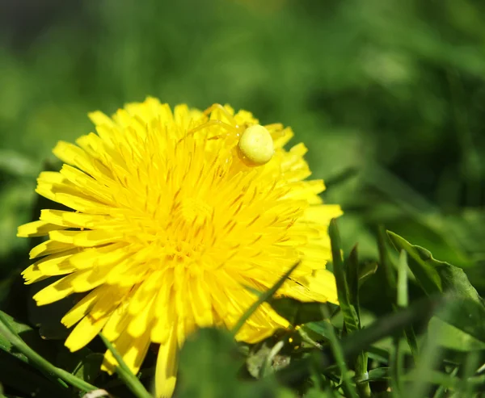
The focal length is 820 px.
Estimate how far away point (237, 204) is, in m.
0.099
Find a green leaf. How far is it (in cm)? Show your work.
Location: (342, 281)
Endpoints: (331, 221), (352, 332)
Size in the image = sqrt((352 - 331)^2 + (332 - 221)^2) = 113 px
Real size ≈ 1.3 cm
Depth = focal length * real size / size in the image = 820 * 1.3 / 113 = 9.4 cm
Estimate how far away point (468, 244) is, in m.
0.130
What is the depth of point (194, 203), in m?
0.099
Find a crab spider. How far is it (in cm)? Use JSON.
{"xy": [246, 136], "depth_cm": 9.9}
